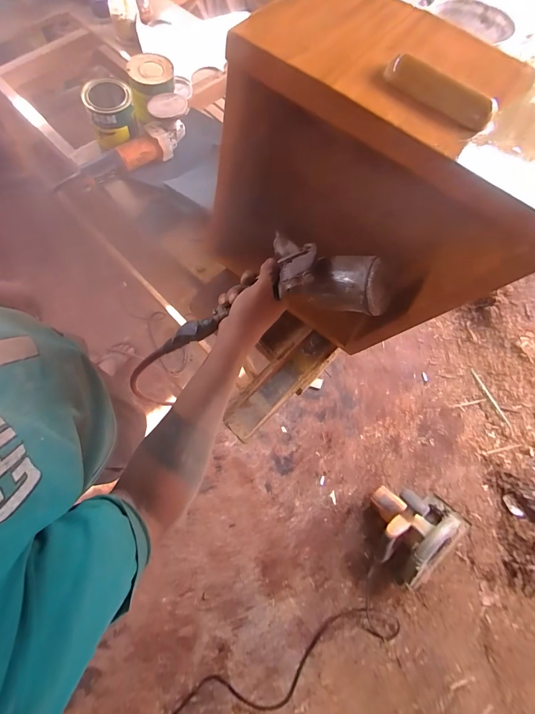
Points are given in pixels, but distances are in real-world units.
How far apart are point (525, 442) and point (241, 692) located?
1.306m

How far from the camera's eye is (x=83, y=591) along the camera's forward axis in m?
0.257

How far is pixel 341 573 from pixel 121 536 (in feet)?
3.761

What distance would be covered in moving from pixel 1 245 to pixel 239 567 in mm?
1861

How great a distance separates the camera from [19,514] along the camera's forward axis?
0.235 meters

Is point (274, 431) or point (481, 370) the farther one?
point (481, 370)

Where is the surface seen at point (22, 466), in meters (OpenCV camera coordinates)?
(-0.212, 0.090, 0.259)

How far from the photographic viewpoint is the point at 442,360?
1.562 meters

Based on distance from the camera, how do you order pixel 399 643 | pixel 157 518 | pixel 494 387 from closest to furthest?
pixel 157 518
pixel 399 643
pixel 494 387

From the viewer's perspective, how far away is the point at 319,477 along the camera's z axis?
1.353 m

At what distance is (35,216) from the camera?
4.864 feet

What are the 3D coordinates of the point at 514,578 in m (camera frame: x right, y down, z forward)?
(0.789, 0.699, 1.299)

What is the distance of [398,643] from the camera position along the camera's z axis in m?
1.214

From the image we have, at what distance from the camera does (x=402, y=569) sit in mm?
1196

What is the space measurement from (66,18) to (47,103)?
0.865 meters

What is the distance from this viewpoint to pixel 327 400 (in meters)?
1.426

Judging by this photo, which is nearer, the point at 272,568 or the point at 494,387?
the point at 272,568

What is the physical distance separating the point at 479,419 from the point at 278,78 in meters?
1.543

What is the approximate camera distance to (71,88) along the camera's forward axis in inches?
52.97

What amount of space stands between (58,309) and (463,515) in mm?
1883

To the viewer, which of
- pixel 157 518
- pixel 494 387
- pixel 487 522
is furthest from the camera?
pixel 494 387

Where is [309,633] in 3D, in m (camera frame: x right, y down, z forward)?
(0.109, 0.859, 1.192)

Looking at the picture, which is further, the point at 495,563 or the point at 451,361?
the point at 451,361
